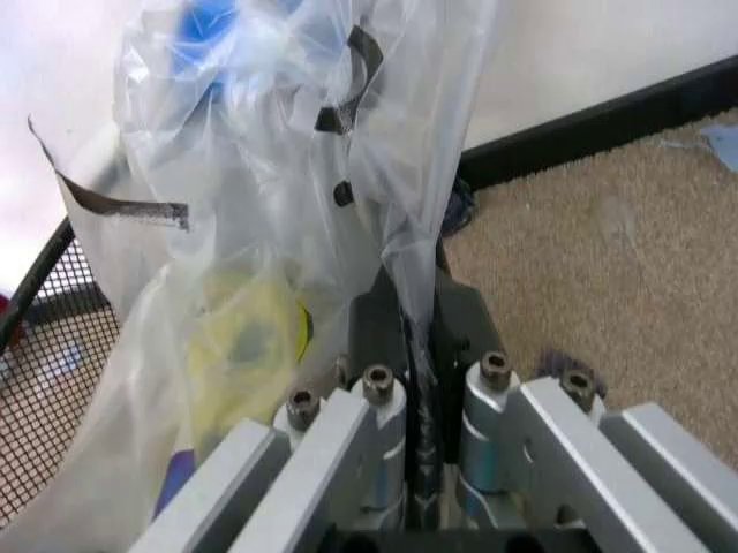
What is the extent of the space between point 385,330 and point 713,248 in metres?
0.42

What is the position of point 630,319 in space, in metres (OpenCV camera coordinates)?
(0.260, 0.031, 0.358)

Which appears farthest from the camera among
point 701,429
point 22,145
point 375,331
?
point 22,145

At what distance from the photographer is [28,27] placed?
15.43 inches

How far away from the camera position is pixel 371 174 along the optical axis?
0.12m

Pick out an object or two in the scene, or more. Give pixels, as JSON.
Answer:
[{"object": "trash bin", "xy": [52, 345]}]

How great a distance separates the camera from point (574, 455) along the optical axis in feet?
0.21

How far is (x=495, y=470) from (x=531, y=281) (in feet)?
1.15

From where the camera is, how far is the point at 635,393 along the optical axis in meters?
0.33

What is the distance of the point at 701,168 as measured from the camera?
396 mm

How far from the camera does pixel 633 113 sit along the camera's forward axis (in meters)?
0.41

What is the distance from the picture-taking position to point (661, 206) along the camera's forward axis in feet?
1.29

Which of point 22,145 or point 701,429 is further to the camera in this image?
point 22,145

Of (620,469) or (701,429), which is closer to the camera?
(620,469)

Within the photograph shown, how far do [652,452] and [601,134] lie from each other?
0.45 m

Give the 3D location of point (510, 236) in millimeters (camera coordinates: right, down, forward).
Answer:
(172, -37, 438)

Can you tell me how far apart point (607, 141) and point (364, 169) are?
1.431ft

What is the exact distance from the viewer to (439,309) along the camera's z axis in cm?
11.0
